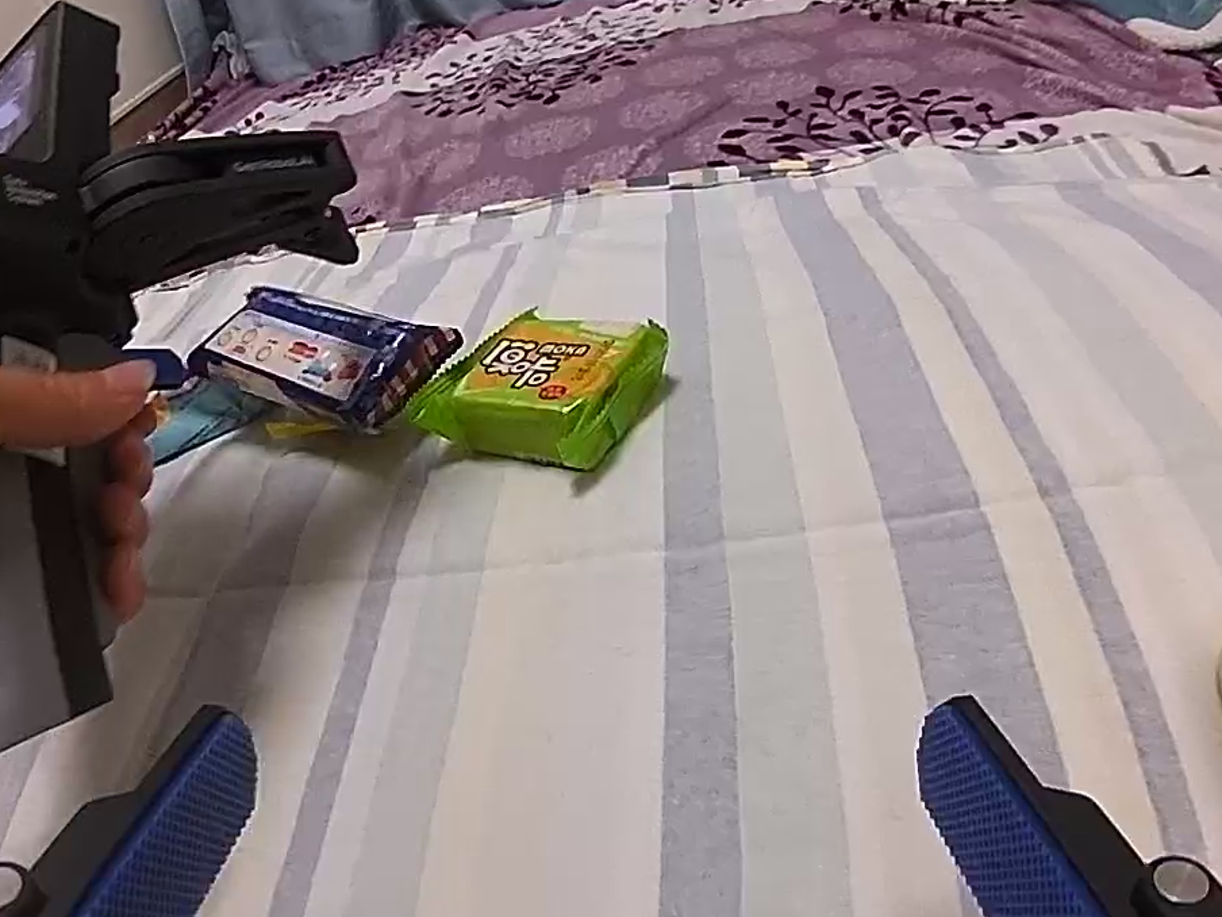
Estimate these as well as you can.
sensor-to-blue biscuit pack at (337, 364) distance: 30.2 cm.
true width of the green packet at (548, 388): 7.3 cm.
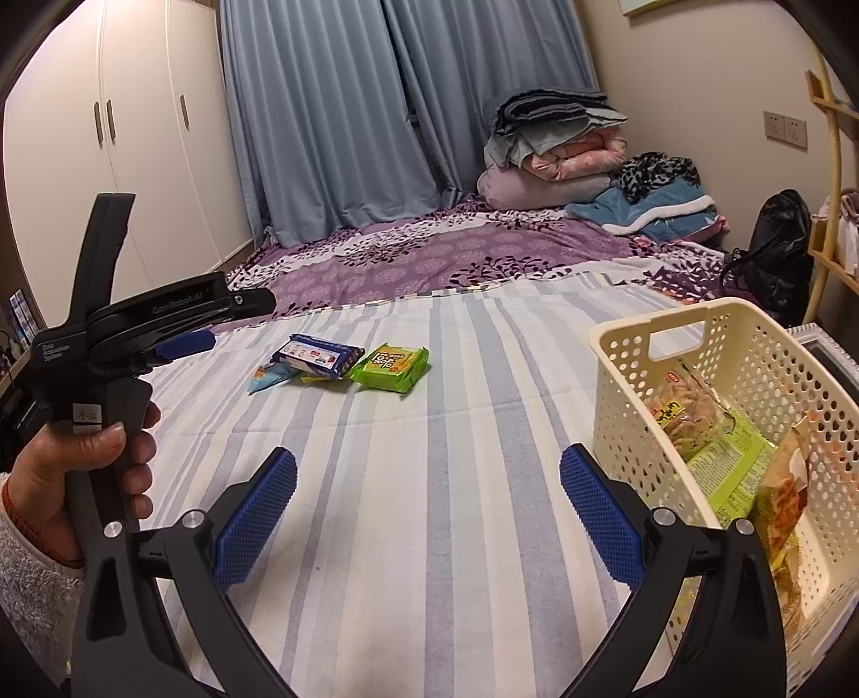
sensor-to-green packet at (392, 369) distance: 35.9 cm.
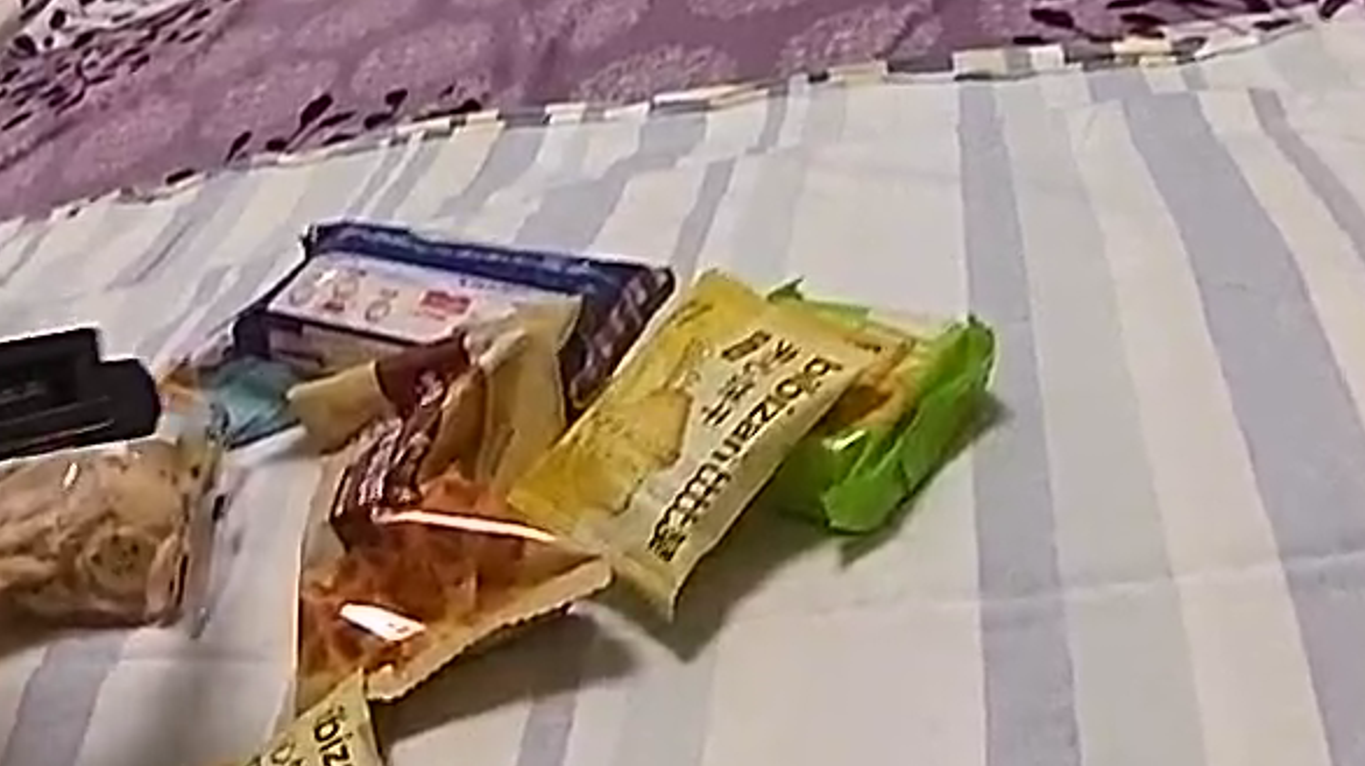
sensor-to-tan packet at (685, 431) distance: 31.3 cm.
